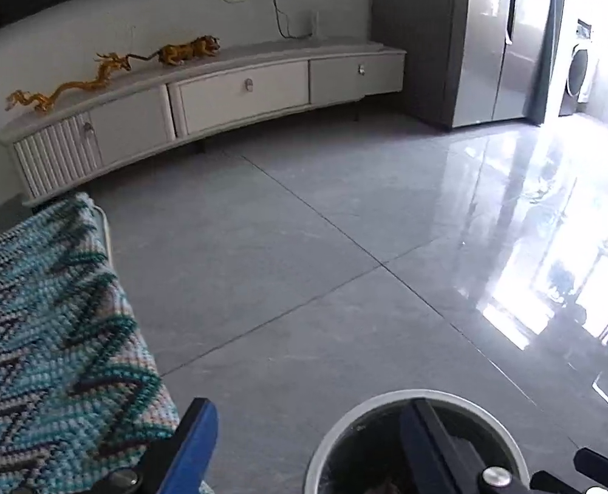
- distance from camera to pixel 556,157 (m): 1.68
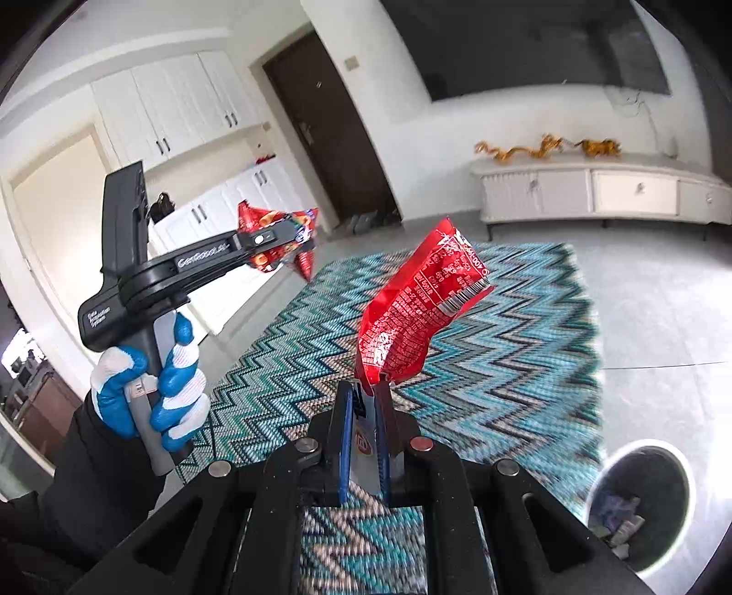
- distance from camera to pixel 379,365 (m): 0.13
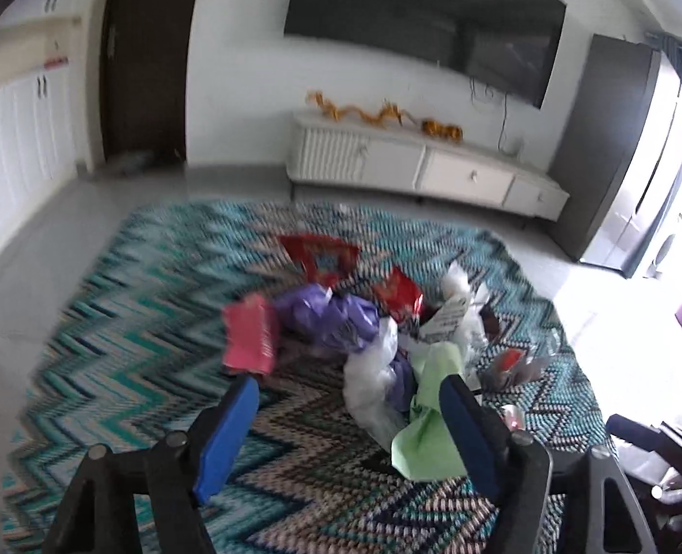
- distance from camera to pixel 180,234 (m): 0.33
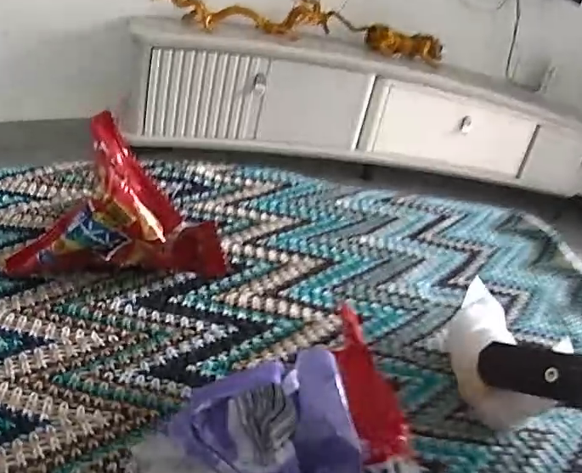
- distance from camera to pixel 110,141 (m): 0.22
